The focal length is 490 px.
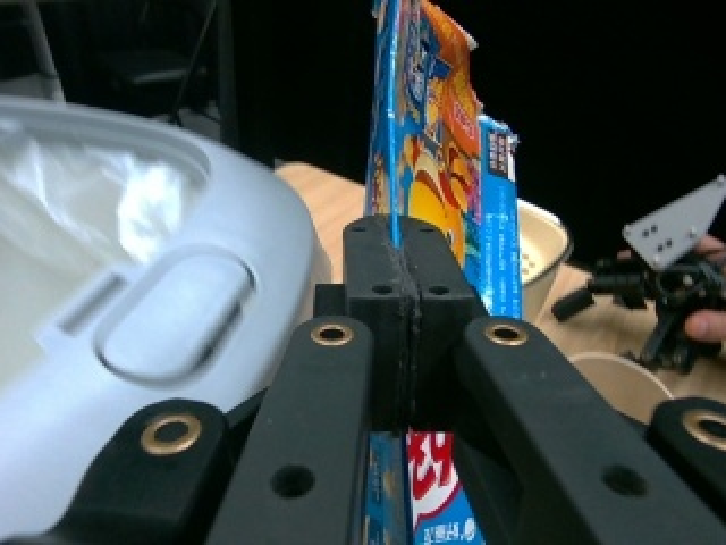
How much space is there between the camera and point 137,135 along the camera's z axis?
0.588ft

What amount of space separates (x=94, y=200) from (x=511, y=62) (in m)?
0.939

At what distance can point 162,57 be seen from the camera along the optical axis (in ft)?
6.524

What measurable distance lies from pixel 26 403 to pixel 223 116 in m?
1.557

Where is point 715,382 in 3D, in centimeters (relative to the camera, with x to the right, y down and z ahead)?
(32.1, 10.0, 44.9)

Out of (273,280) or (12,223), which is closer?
(273,280)

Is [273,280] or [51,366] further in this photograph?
[273,280]

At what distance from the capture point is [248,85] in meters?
1.464

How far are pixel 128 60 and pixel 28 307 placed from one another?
2.070m

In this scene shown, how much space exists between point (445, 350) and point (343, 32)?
4.727 feet

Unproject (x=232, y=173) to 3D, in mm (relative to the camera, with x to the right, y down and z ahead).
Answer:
(-40, -30, 151)

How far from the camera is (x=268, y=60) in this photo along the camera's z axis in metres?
1.469

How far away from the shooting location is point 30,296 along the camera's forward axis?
0.751 feet

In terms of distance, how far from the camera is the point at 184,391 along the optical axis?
0.292 ft

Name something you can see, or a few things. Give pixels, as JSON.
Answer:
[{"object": "packet", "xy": [429, 148]}]

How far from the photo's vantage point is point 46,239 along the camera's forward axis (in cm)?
20.5

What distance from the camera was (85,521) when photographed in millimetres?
47

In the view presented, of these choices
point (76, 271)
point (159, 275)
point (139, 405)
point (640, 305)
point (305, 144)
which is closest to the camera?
point (139, 405)
